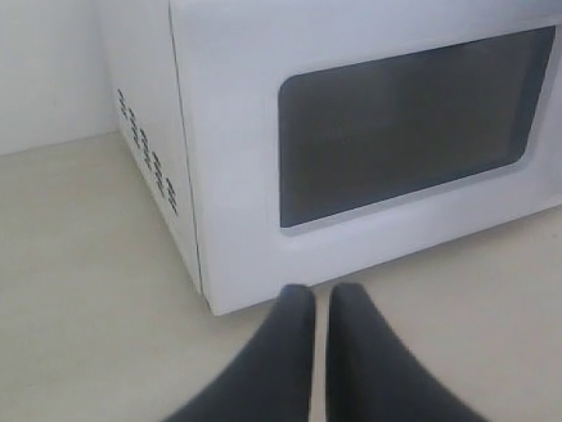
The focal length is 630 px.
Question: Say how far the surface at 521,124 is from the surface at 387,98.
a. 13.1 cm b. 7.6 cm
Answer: a

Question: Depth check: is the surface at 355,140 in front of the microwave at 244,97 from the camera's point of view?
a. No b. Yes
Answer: a

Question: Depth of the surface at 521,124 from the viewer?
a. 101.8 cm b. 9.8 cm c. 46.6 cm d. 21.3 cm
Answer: c

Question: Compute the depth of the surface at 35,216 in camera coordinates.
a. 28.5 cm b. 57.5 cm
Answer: b

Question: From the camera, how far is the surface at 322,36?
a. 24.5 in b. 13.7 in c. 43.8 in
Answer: b

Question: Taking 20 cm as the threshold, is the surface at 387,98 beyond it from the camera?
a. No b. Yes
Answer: b

